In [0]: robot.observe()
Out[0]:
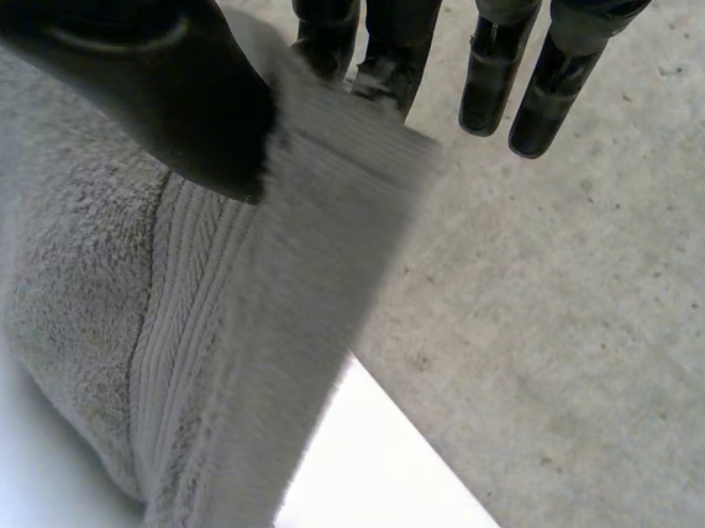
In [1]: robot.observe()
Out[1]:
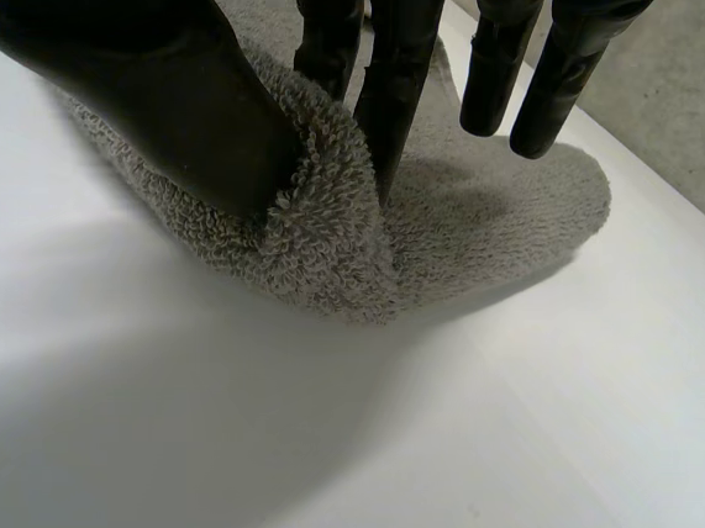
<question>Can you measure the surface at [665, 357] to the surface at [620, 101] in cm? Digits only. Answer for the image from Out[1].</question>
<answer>38.9</answer>
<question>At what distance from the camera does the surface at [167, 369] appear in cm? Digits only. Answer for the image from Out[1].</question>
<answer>19.8</answer>
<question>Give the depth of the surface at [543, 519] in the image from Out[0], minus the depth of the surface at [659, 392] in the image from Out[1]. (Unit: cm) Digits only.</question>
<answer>30.7</answer>
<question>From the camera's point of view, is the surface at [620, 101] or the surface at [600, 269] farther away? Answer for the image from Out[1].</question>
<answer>surface at [620, 101]</answer>
